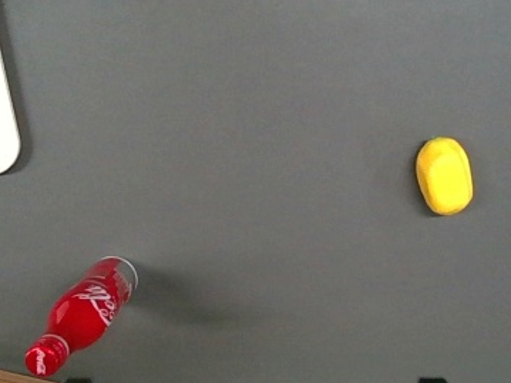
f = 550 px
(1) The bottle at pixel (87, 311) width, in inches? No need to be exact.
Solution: 2 in
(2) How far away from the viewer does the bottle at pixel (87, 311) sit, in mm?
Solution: 500 mm
